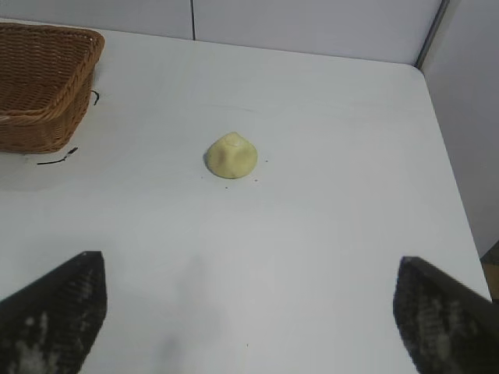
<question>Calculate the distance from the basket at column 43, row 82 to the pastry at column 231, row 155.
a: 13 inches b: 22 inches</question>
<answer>a</answer>
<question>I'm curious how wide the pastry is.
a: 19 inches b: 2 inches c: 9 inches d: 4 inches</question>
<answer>b</answer>
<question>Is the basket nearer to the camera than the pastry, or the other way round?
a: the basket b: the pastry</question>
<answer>b</answer>
